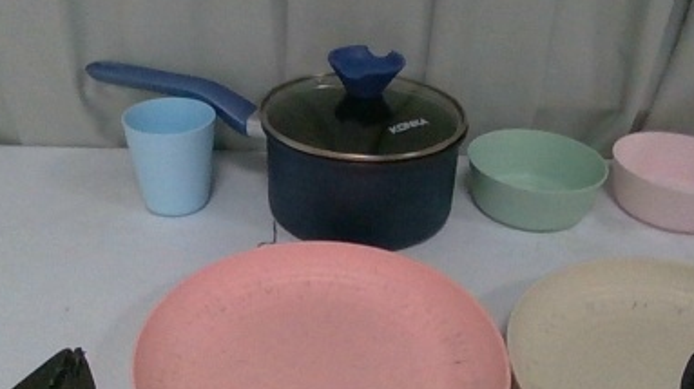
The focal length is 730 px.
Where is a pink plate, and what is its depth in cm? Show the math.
Position in the image: (321, 371)
Opposite edges: (133, 379), (510, 379)
Span in the image = 510 - 133 = 377 px
Physical span ≈ 21.9 cm
Depth = focal length · physical span / span in the image = 730 · 21.9 / 377 = 42.4 cm
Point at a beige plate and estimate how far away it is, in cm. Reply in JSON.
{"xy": [615, 366], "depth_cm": 46.1}
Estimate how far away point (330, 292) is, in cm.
52.6
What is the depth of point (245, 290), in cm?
52.0
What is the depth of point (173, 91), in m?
0.638
